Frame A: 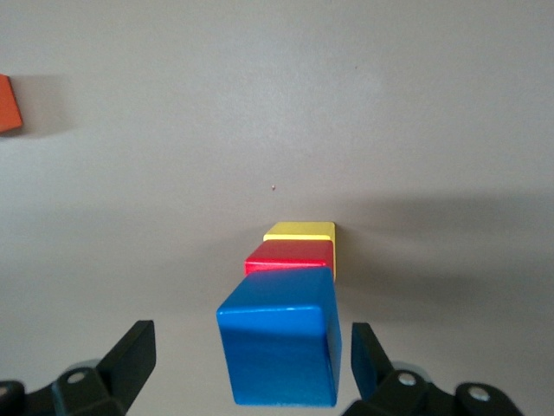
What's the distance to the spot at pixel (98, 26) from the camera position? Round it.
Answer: 12 inches
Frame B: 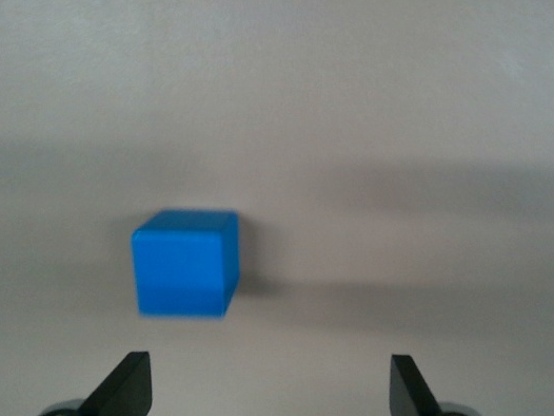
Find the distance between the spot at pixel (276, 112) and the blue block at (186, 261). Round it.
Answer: 4 inches
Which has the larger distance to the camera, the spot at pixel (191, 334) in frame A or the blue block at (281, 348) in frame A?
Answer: the spot at pixel (191, 334) in frame A
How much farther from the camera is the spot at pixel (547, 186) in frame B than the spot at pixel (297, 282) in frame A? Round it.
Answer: 3 inches
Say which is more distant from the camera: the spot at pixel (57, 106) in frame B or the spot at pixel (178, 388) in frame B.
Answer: the spot at pixel (178, 388) in frame B
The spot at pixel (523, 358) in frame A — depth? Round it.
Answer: 11 inches
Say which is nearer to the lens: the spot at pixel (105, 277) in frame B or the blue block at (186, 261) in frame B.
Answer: the blue block at (186, 261) in frame B
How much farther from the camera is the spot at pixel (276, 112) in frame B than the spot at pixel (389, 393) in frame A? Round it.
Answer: 6 inches
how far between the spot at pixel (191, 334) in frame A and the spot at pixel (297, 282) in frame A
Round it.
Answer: 8 inches
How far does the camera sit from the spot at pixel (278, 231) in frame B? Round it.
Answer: 10 inches
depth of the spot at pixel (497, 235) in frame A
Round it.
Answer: 10 inches
